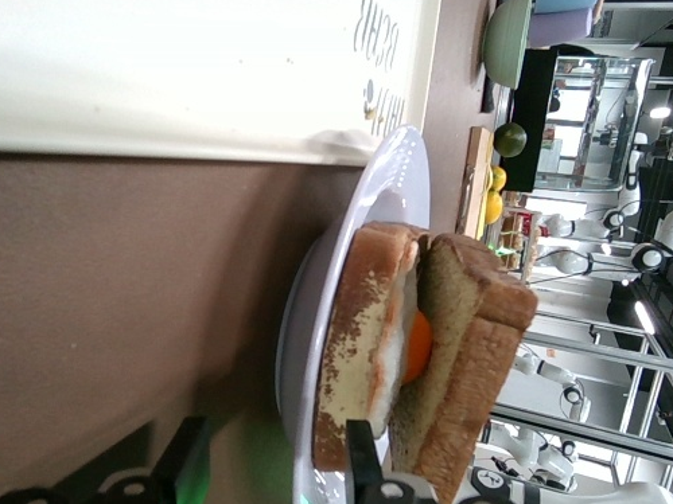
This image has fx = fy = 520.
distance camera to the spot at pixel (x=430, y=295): 24.9 centimetres
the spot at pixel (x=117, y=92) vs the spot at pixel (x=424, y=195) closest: The spot at pixel (x=117, y=92)
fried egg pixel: (x=417, y=347)
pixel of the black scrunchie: Can't see any black scrunchie
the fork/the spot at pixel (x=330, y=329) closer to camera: Can't see any fork
